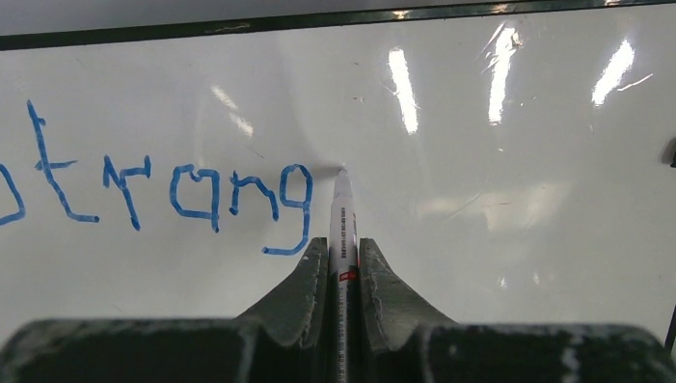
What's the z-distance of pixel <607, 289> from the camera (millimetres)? 243 millimetres.
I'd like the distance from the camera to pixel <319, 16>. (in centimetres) 18.1 centimetres.
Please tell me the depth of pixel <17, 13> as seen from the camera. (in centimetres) 35.4 centimetres.
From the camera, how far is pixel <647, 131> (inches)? 8.3 inches.
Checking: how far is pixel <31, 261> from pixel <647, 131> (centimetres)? 32.3 centimetres.
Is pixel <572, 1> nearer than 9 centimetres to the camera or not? Nope.
